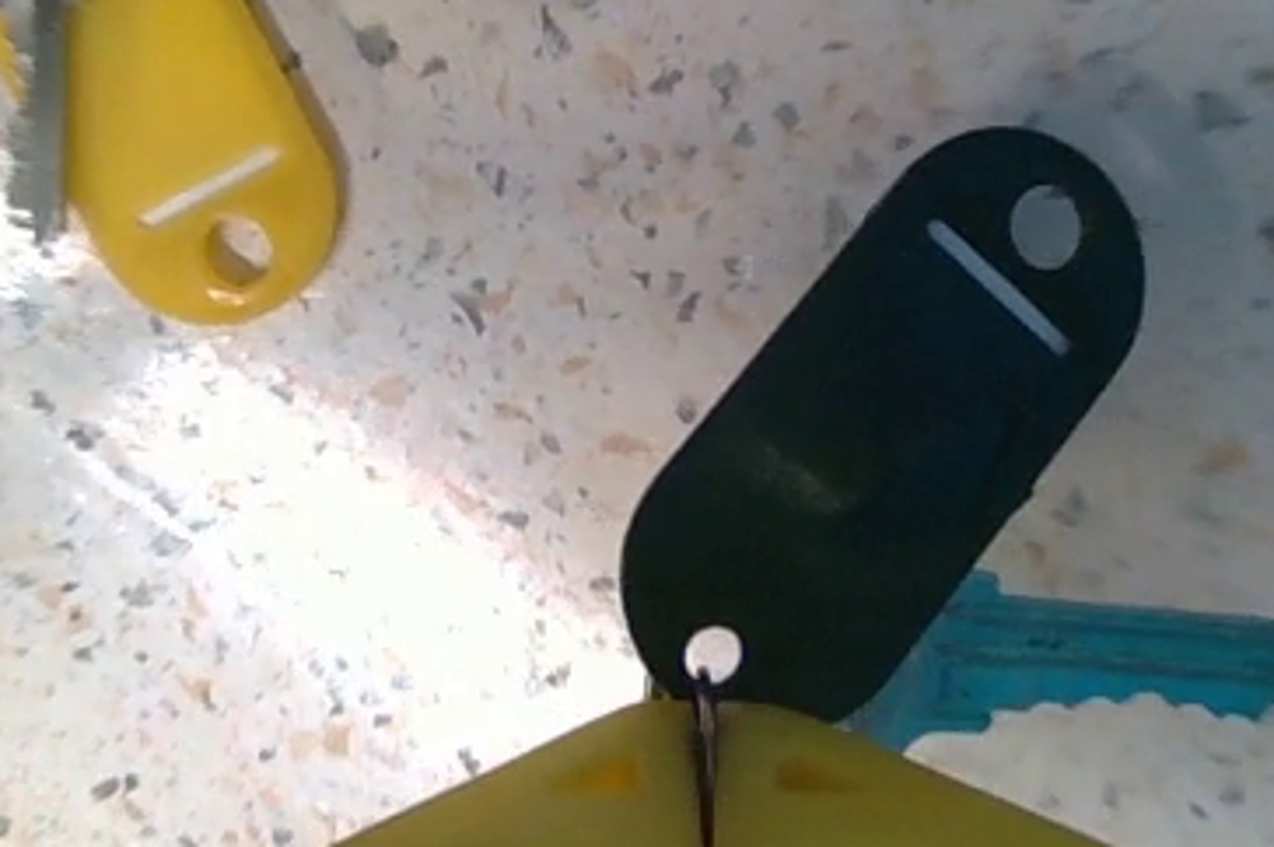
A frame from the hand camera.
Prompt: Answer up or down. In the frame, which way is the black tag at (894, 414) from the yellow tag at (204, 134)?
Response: down

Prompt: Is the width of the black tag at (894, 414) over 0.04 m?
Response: nope

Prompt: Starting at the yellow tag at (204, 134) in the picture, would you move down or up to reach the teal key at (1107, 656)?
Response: down

